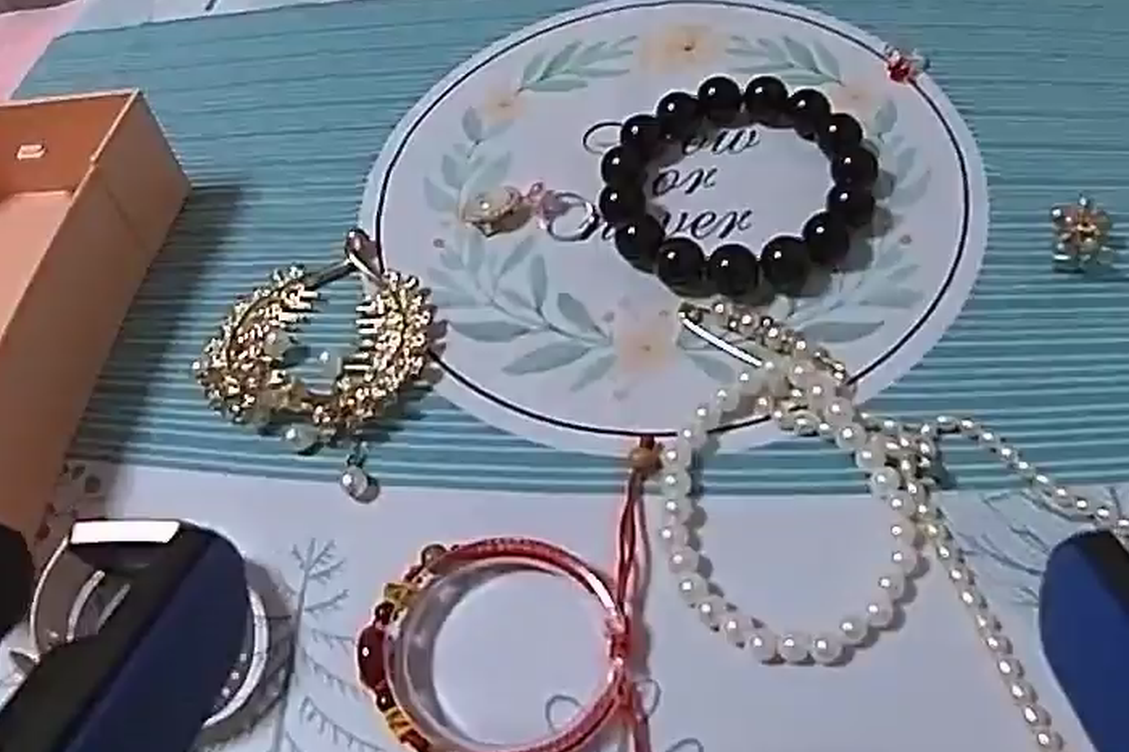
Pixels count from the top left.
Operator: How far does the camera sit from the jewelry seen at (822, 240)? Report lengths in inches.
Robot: 11.3
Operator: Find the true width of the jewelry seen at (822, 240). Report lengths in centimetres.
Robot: 8.7
